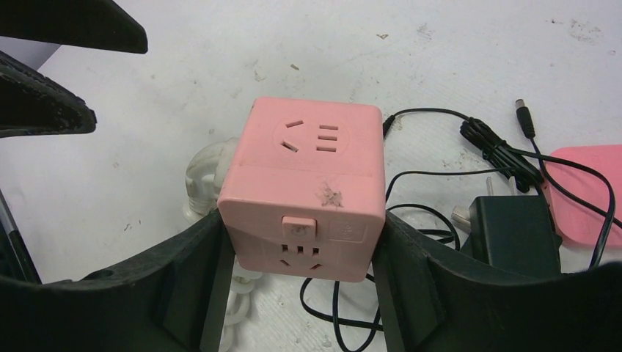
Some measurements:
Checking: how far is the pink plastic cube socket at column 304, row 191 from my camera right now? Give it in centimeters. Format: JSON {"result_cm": 11.0}
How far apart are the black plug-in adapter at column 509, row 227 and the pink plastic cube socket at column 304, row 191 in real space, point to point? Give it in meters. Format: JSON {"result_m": 0.124}
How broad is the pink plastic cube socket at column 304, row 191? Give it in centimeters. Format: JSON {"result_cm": 5.6}
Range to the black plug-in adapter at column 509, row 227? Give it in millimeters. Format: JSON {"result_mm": 167}
